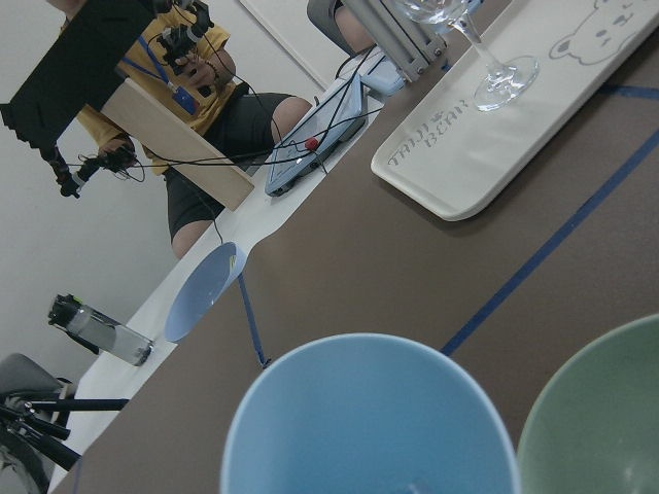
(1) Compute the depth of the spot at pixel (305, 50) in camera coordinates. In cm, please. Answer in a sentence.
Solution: The depth at the spot at pixel (305, 50) is 241.1 centimetres.
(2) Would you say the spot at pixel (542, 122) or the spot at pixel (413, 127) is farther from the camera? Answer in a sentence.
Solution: Given the spot at pixel (542, 122) and the spot at pixel (413, 127), the farther one from the lens is the spot at pixel (413, 127).
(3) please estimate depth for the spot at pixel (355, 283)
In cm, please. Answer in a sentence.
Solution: The distance from the camera to the spot at pixel (355, 283) is 47.7 centimetres.
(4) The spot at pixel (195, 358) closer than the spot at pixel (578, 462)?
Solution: No
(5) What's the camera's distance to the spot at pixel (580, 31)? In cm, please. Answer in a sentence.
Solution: The spot at pixel (580, 31) appears at a camera distance of 44.5 centimetres.
